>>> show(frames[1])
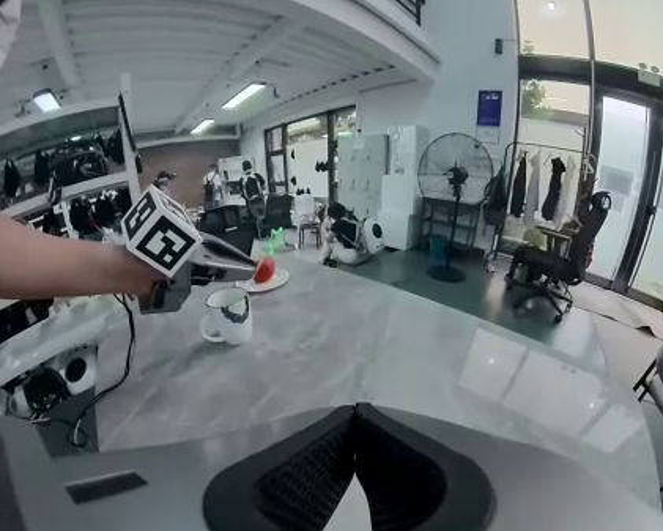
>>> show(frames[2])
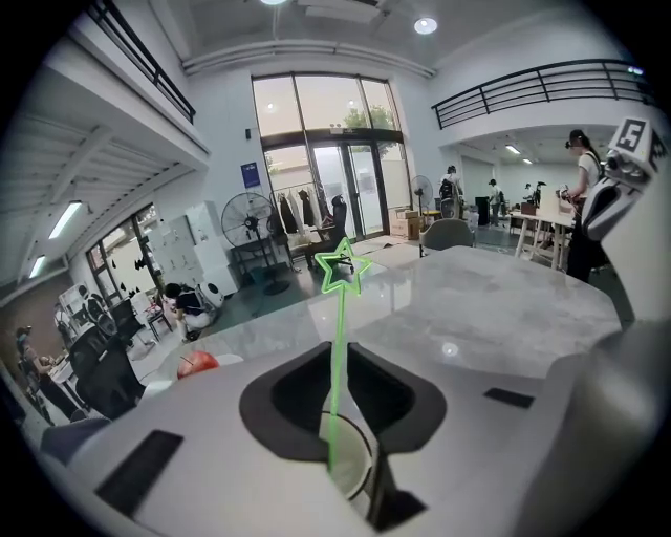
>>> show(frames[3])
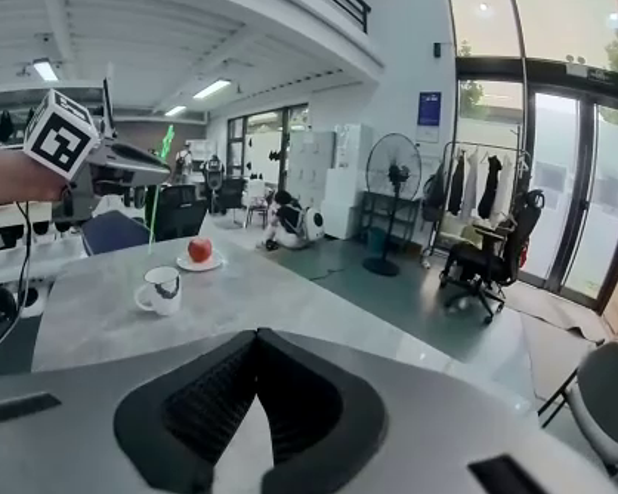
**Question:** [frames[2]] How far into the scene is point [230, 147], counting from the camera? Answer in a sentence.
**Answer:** Point [230, 147] has a depth from the camera of 2.20 metres.

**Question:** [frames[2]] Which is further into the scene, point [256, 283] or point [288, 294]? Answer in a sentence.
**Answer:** Seen from the camera, of point [256, 283] and point [288, 294] the further one is point [256, 283].

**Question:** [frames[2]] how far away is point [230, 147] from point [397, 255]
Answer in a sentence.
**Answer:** A string stretched from point [397, 255] to point [230, 147] would measure 3.72 metres.

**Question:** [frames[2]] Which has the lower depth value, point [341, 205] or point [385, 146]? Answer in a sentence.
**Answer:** Comparing how far point [341, 205] and point [385, 146] are from the camera, the nearer is point [341, 205].

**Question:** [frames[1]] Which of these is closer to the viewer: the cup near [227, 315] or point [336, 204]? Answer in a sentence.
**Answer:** Out of the cup near [227, 315] and point [336, 204], closest to the camera is the cup near [227, 315].

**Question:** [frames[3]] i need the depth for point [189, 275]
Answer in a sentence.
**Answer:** From where the picture was taken, point [189, 275] is about 0.59 metres away.

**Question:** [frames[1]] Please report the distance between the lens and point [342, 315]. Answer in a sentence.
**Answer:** Measured from the camera, point [342, 315] is 0.52 metres away.

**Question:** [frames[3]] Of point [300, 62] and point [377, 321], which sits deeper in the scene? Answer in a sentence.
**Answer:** Between point [377, 321] and point [300, 62], the one that lies farther from the camera is point [300, 62].

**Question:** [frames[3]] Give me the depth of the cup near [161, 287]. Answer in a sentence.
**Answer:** Seen from the camera, the cup near [161, 287] lies at a depth of 0.39 metres.

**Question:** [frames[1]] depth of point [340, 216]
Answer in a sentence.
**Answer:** In camera coordinates, point [340, 216] has a depth of 2.97 metres.

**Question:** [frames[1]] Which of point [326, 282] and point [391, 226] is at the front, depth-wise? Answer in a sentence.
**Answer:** Of point [326, 282] and point [391, 226], the lower depth value goes to point [326, 282].

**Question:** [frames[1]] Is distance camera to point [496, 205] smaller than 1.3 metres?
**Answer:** no

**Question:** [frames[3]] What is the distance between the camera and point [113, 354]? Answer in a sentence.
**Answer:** Measured from the camera, point [113, 354] is 0.29 metres away.

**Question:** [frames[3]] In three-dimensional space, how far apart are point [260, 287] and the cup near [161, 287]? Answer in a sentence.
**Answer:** From point [260, 287] to the cup near [161, 287] it is 0.27 metres.

